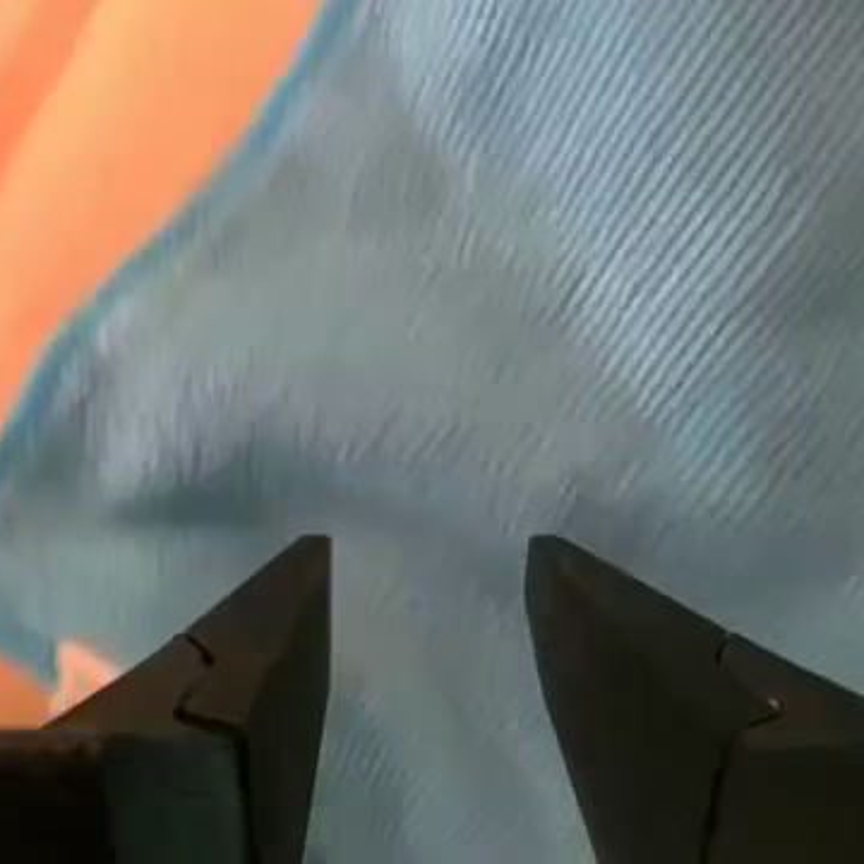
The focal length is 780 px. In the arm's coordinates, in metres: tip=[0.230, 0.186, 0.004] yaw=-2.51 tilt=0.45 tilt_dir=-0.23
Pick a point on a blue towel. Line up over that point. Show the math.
Blue towel: at (634, 274)
Going straight down, the gripper lands at: (459, 560)
Offset right in the image ≈ 0.025 m
Offset up in the image ≈ 0.042 m
Image right, in the arm's axes = (cos(yaw), sin(yaw)) = (cos(-2.51), sin(-2.51)) = (-0.807, -0.590)
Image up, in the arm's axes = (-sin(yaw), cos(yaw)) = (0.590, -0.807)
Move = offset right × image right + offset up × image up = 0.025 × (-0.807, -0.590) + 0.042 × (0.590, -0.807) = (0.005, -0.049) m
Target = tip + move = (0.230, 0.186) + (0.005, -0.049) = (0.235, 0.137) m
Length of the move = √(0.005² + (-0.049)²) = 0.049 m
Lined up before moving (within 0.02 m)? 0.049 ≥ 0.02, so no
